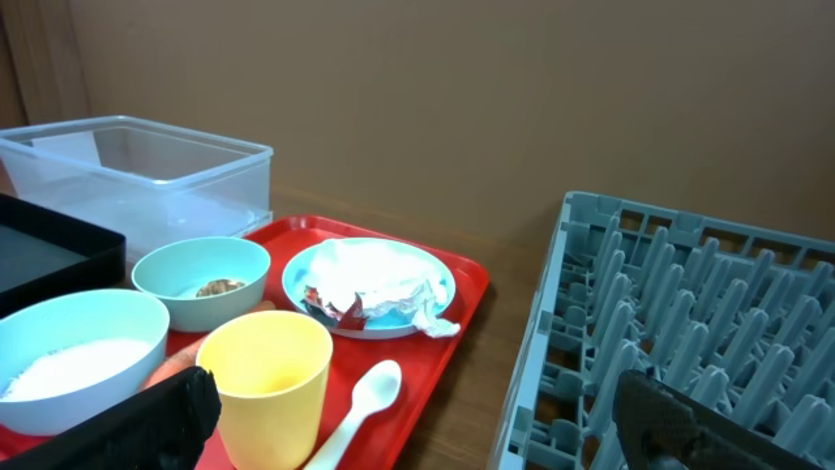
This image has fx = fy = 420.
Question: How far from the tips of my gripper is the red tray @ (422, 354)?
Answer: 11.7in

Question: State the lateral offset of the white tissue with respect to the gripper tips.
Answer: left by 1.3in

Question: Would a 7in advance of the TCP along its approach vector fall short of the white tissue? (yes/no)
Answer: yes

